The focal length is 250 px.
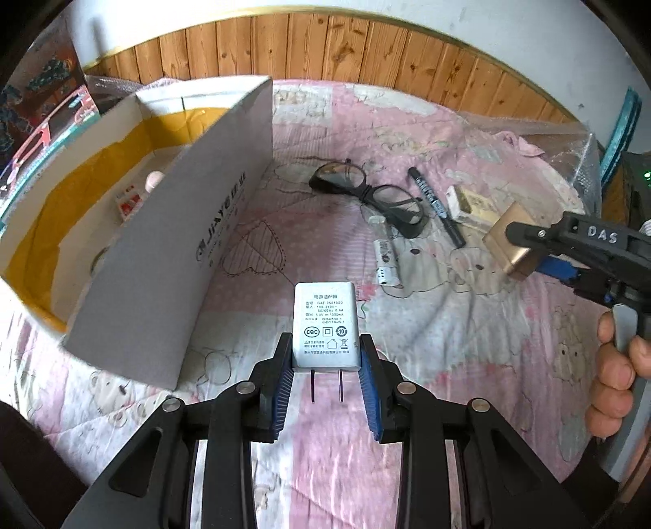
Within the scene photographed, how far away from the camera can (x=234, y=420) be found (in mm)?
61

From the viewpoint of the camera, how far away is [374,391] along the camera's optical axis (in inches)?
3.07

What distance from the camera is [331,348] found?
106 mm

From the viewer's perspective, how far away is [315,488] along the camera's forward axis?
0.438 feet

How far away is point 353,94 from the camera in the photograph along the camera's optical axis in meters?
0.476

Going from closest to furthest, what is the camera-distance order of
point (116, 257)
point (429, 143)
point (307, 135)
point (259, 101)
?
point (116, 257)
point (259, 101)
point (307, 135)
point (429, 143)

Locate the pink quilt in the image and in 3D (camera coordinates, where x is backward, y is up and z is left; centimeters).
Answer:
(325, 134), at (-36.2, 22.9, -0.1)

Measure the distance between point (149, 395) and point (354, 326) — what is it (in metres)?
0.181

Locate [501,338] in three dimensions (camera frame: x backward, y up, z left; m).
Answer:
(-0.209, -0.066, -0.184)

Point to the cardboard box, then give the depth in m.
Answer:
[171, 227], 0.129 m

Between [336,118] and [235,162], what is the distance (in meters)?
0.300

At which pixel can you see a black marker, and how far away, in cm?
[433, 205], 28.6 cm

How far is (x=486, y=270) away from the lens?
252 millimetres

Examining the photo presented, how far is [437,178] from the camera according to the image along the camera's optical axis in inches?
13.13

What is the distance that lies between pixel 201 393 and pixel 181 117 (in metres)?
0.341

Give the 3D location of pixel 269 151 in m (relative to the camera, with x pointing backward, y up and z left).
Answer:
(-0.292, 0.161, 0.072)

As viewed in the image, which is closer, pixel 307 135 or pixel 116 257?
pixel 116 257

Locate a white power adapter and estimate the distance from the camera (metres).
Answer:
[325,323], 0.112 metres

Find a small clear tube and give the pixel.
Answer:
(385, 254)

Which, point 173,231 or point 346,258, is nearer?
point 173,231

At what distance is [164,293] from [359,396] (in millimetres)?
157

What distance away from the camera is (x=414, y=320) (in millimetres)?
211
